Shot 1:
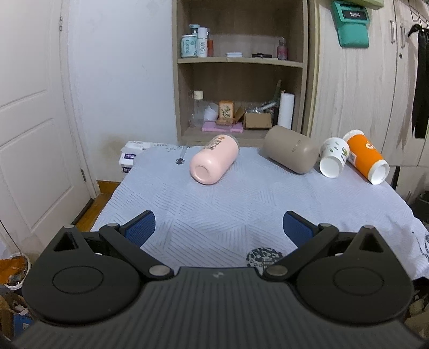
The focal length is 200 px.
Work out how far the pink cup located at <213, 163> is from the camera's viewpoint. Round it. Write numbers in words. Thirty-three centimetres.
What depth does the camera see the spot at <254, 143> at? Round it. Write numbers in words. Seventy-five centimetres.
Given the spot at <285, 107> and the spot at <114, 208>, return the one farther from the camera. The spot at <285, 107>.
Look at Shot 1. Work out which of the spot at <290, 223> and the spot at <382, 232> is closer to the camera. The spot at <290, 223>.
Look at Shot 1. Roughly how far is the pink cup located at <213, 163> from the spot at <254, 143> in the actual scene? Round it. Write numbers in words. Forty-six centimetres.
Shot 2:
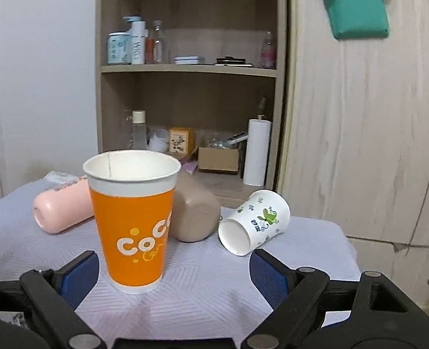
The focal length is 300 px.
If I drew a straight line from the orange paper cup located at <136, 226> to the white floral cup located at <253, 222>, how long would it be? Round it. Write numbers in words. Sixteen centimetres.
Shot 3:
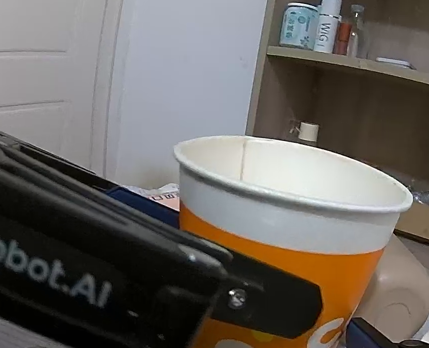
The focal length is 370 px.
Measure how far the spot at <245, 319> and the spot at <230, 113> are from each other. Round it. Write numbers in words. One hundred thirteen centimetres.
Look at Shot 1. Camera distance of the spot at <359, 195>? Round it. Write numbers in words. Thirty-one centimetres.
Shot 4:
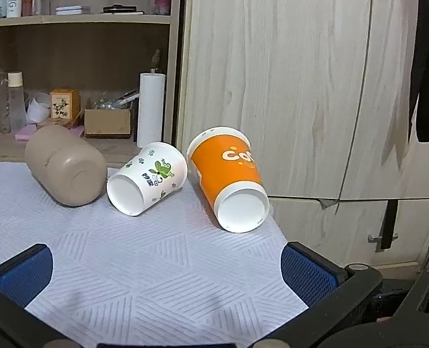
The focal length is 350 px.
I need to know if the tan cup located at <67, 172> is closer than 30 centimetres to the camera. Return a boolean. False
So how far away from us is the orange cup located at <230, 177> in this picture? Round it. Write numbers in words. Thirty-eight centimetres.
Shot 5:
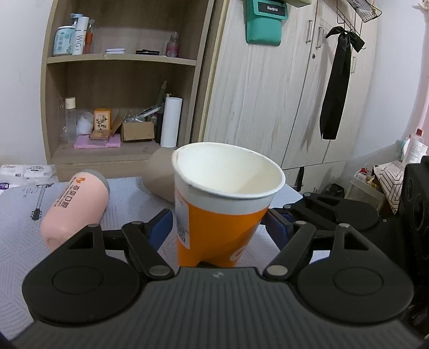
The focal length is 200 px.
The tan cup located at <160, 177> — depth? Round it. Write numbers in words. Twenty-seven centimetres.
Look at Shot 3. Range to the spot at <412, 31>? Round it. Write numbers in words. Seventy-three centimetres.
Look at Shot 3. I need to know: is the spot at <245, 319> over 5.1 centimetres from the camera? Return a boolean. True
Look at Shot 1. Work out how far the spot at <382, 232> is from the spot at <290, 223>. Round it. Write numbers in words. Twenty-four centimetres.
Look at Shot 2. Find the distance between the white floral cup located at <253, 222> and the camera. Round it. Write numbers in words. Thirty-six centimetres.
